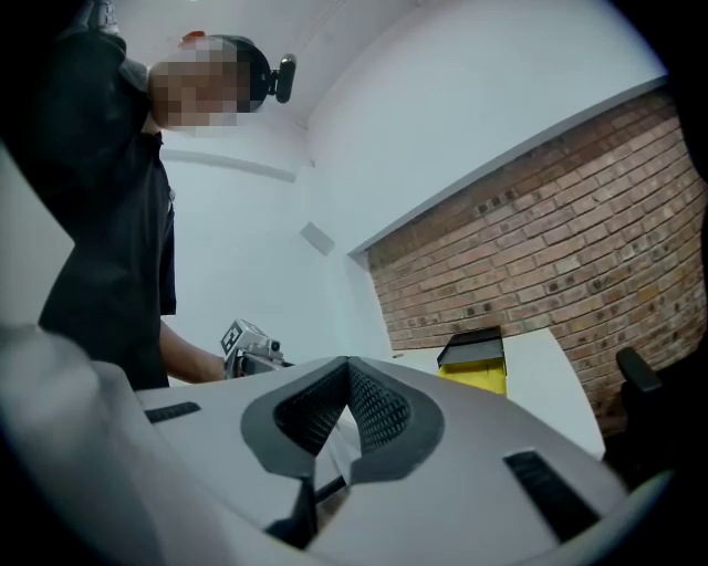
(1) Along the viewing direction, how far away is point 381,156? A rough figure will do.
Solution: 32 in
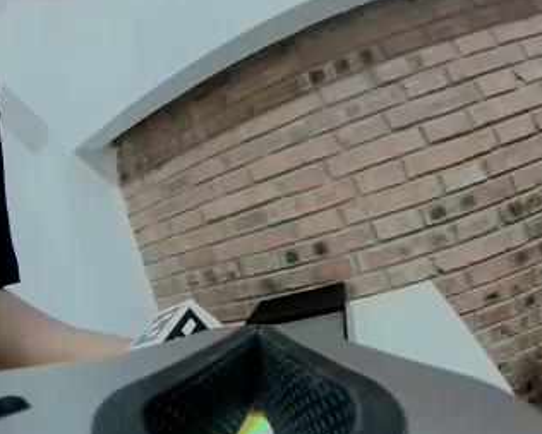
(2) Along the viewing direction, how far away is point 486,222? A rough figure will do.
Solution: 20 in
